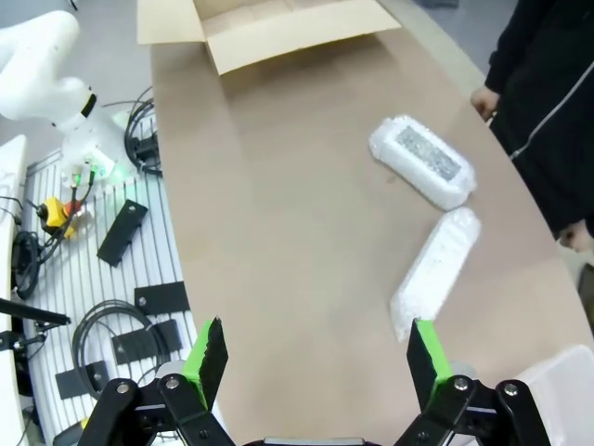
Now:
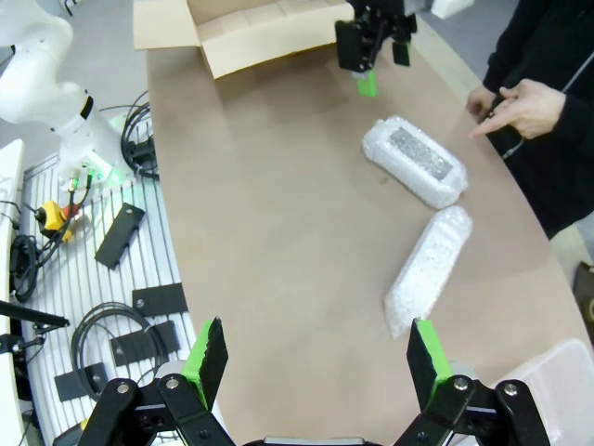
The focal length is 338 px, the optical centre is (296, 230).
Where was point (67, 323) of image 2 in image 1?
[68, 321]
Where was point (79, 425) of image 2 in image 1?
[79, 423]
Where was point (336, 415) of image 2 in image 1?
[339, 418]
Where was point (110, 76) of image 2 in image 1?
[115, 72]
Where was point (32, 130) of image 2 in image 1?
[35, 126]
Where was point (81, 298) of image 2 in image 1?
[82, 296]
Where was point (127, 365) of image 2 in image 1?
[128, 364]
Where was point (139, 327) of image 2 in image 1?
[141, 325]
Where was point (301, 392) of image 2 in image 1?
[304, 394]
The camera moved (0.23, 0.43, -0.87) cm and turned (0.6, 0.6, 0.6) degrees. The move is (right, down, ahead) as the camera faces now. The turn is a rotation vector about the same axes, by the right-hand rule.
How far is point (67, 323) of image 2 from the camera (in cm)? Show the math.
In image 1: (68, 321)
Lens distortion: too large to triangulate
Depth by eye ~ 54.1 cm
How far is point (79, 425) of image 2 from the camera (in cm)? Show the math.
In image 1: (79, 423)
Lens distortion: too large to triangulate
Depth by eye ~ 50.4 cm
